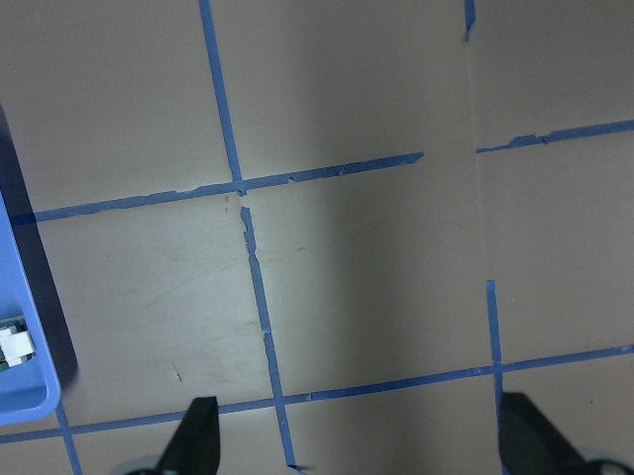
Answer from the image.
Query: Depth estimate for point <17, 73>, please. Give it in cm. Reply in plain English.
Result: Point <17, 73> appears at a camera distance of 43.9 cm.
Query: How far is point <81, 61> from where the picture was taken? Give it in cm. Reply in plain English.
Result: From the viewpoint of this photo, point <81, 61> is 43.8 cm away.
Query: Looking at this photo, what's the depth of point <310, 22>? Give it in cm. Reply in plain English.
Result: Seen from the camera, point <310, 22> lies at a depth of 43.3 cm.
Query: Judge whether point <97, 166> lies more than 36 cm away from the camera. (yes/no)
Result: Yes
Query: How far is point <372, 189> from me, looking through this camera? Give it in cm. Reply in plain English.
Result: Relative to the camera, point <372, 189> sits at a depth of 46.5 cm.
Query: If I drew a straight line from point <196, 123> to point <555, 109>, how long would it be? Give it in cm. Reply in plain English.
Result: The straight-line distance between point <196, 123> and point <555, 109> is 35.2 cm.
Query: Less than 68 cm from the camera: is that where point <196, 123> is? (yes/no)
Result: Yes
